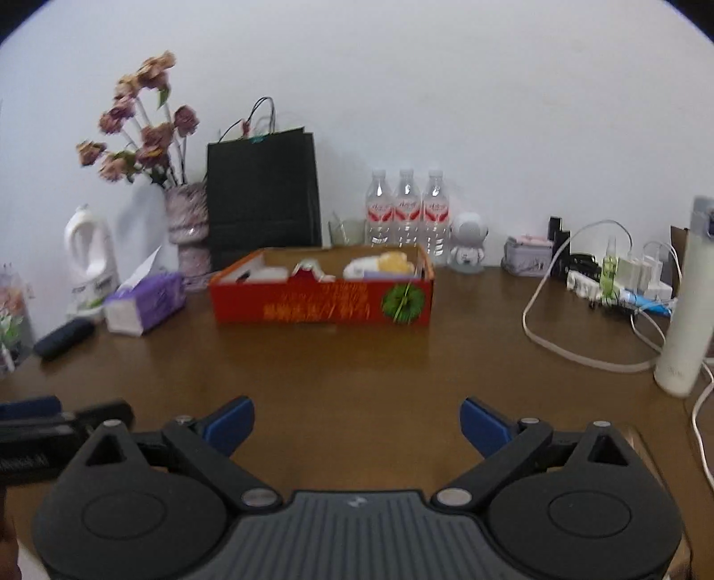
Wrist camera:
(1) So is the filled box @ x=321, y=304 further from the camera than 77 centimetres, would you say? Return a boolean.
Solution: False
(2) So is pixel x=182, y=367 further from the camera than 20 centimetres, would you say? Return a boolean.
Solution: True
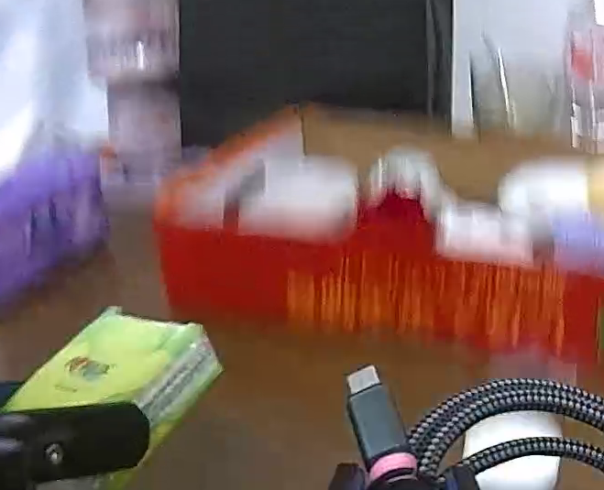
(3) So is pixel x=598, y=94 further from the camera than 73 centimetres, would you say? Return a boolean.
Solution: False
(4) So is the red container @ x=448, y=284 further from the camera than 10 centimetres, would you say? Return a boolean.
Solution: True
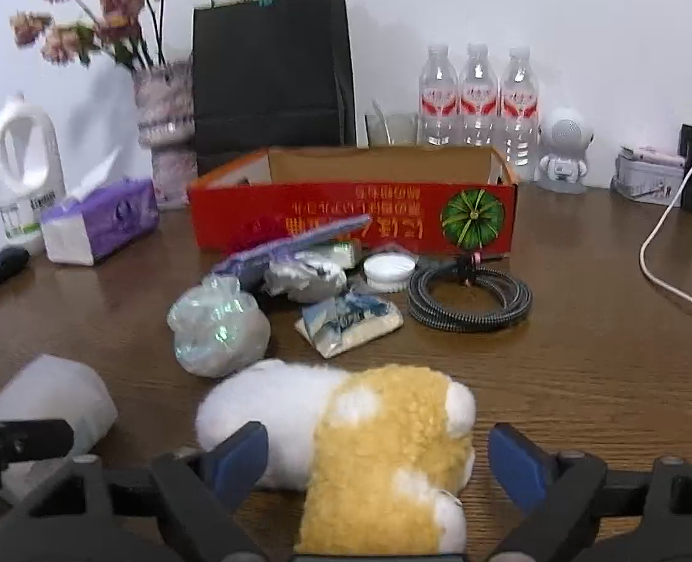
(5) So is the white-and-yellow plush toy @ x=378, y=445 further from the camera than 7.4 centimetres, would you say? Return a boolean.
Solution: True
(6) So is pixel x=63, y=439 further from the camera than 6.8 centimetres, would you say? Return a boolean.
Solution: True
